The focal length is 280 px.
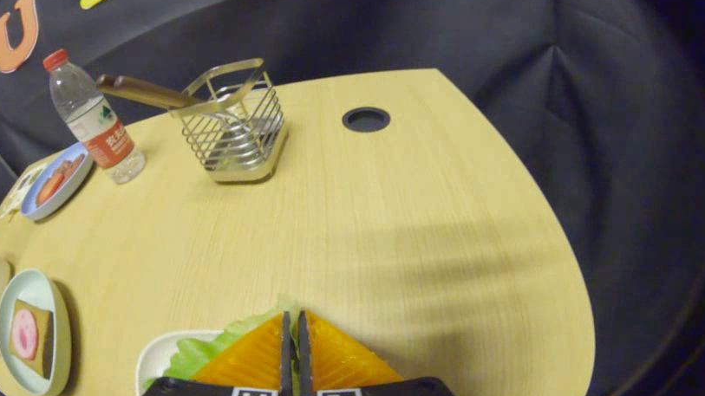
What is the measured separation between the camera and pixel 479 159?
256 mm

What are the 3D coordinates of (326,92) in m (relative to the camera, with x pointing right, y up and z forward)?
(-0.035, 0.188, 0.405)

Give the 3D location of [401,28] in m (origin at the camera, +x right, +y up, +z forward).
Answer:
(0.119, 0.392, 0.463)

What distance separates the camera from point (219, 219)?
0.237 meters

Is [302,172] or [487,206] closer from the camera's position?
[487,206]

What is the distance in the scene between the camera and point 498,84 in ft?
1.768

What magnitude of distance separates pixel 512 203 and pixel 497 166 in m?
0.052

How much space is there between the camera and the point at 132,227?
0.240 m

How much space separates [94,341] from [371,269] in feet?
0.873

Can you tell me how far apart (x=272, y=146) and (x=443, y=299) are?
8.59 inches

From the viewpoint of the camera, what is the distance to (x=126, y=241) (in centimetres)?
22.5

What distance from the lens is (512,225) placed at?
19.7 cm

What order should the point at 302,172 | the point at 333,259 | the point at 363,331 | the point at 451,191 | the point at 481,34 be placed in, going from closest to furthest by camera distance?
the point at 363,331 < the point at 333,259 < the point at 451,191 < the point at 302,172 < the point at 481,34

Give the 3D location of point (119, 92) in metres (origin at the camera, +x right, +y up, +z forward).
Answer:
(-0.152, 0.083, 0.124)

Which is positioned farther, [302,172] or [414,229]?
[302,172]

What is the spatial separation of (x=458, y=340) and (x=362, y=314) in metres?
0.067

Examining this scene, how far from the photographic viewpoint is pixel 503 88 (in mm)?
542

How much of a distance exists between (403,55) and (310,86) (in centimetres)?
24.3

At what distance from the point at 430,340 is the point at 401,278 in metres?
0.053

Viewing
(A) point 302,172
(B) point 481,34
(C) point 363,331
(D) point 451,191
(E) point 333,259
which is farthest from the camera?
(B) point 481,34

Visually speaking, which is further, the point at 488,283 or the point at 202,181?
the point at 202,181

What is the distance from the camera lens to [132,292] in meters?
0.179

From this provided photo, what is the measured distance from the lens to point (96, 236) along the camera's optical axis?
0.762 ft
